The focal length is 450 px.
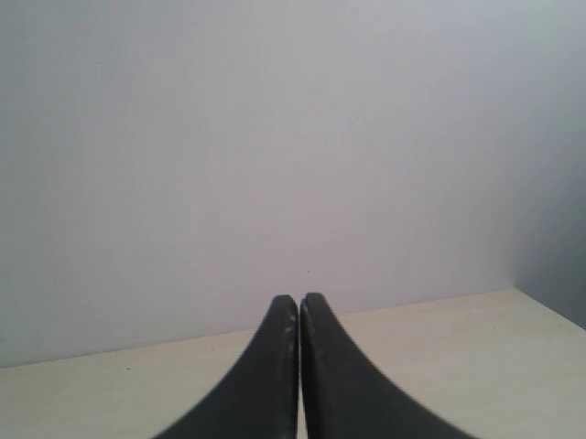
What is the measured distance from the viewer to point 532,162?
0.697 m

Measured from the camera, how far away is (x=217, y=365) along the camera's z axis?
2.010ft

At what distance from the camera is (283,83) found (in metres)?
0.609

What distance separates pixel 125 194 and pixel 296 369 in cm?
59.0

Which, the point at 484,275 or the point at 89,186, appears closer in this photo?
the point at 89,186

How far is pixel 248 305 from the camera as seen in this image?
2.291ft

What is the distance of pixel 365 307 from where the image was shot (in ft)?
2.406

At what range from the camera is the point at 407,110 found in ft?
2.117

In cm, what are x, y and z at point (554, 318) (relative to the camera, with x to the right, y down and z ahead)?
(38.7, 17.3, 67.0)

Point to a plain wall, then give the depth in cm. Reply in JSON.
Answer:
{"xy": [276, 137], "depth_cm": 63.4}

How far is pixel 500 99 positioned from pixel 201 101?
42.6 centimetres

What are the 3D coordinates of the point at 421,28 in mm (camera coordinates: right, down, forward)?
(175, -233, 612)

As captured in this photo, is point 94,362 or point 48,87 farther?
point 94,362

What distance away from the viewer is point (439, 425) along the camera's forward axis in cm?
6.5

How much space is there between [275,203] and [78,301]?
31.9 centimetres

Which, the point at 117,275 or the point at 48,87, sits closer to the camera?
the point at 48,87

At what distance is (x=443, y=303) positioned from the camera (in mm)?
746

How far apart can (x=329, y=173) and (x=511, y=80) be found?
0.956 ft
